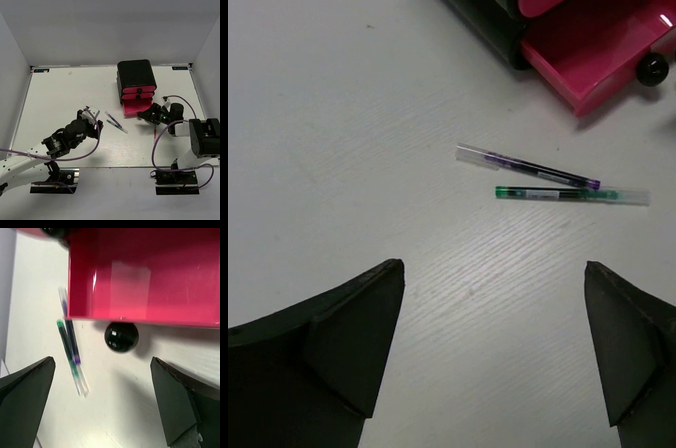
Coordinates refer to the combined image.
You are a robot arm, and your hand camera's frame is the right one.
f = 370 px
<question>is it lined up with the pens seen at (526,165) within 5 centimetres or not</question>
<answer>Nope</answer>
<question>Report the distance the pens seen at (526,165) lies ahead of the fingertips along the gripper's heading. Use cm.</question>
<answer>18.4</answer>
